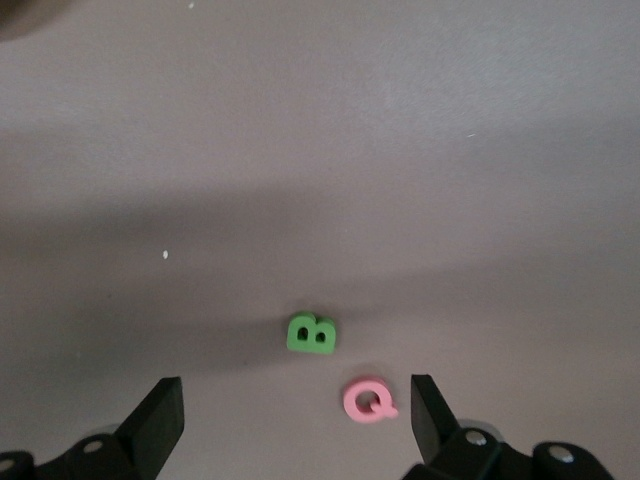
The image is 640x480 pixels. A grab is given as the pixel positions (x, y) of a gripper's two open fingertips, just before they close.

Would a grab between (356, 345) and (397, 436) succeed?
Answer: Yes

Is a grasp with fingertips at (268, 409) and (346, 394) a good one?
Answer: No

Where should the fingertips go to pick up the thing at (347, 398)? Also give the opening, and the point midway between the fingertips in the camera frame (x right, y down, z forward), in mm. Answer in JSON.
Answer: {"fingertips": [[328, 404], [407, 387]], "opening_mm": 56, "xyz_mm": [32, 108, 271]}

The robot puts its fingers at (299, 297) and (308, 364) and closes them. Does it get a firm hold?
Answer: Yes

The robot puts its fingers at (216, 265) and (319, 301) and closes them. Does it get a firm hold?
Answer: No

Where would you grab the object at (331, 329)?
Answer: [[279, 342], [344, 323]]

